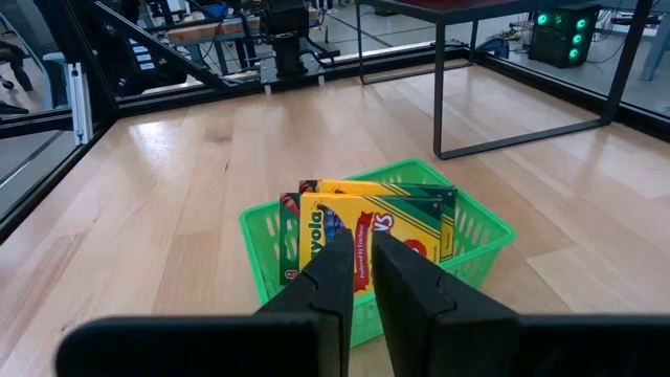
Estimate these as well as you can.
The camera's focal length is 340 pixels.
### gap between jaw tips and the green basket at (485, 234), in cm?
~14.0 cm.

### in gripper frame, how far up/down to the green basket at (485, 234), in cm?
4.9 cm down.

